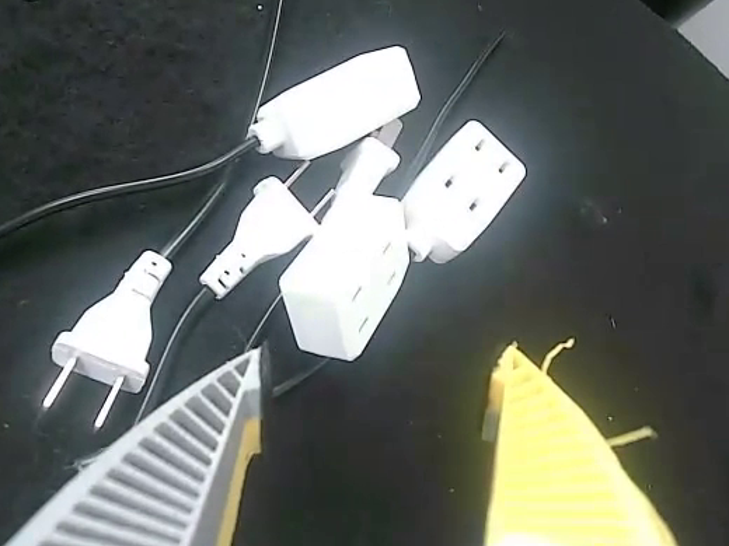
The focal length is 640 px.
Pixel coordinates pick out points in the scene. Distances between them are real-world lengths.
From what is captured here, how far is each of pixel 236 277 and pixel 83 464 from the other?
66mm

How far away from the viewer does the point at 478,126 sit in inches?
9.38

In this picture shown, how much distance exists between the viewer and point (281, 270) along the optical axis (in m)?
0.202

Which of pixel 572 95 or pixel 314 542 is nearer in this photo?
pixel 314 542

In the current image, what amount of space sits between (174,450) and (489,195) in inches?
6.36

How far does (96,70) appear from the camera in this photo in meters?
0.197

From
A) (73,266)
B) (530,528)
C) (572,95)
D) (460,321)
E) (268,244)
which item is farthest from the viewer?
(572,95)

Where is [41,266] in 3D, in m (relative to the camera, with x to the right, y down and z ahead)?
(-0.088, -0.002, 0.169)

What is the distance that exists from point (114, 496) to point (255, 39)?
0.603 feet

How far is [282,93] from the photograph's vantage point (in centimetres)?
22.6

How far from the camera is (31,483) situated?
15.0 centimetres

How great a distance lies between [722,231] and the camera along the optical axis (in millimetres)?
322

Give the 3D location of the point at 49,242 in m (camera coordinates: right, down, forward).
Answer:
(-0.087, -0.008, 0.172)

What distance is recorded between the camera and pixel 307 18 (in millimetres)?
244

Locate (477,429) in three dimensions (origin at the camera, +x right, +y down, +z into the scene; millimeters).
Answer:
(38, 52, 216)

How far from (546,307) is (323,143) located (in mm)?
110

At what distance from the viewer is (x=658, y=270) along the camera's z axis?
0.290 metres

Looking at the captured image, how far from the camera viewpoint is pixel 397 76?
212mm

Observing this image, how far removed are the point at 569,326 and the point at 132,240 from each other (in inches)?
6.53

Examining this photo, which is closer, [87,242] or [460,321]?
[87,242]

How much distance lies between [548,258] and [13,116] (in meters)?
0.197

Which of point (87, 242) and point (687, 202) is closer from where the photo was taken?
point (87, 242)

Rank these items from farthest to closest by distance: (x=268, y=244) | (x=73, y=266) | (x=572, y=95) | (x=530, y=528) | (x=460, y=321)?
(x=572, y=95)
(x=460, y=321)
(x=268, y=244)
(x=73, y=266)
(x=530, y=528)
